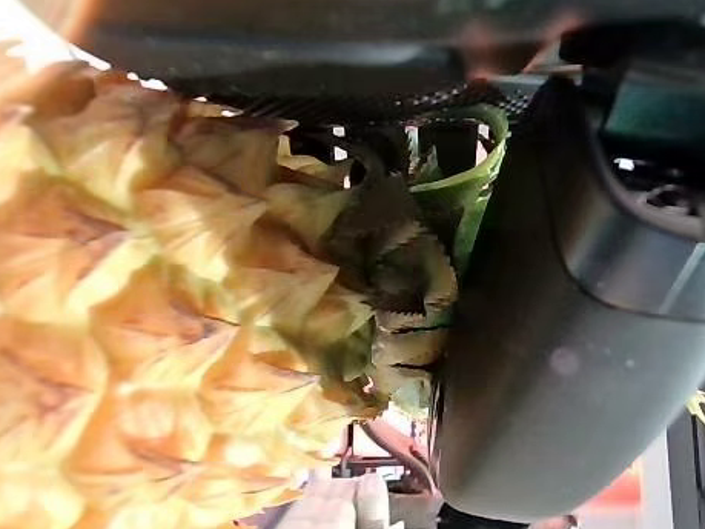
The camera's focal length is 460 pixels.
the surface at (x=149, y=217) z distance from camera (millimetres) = 72
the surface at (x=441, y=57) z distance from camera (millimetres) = 55
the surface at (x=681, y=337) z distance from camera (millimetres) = 51
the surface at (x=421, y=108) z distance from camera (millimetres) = 75
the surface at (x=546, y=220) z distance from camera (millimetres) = 52
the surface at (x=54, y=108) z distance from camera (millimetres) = 72
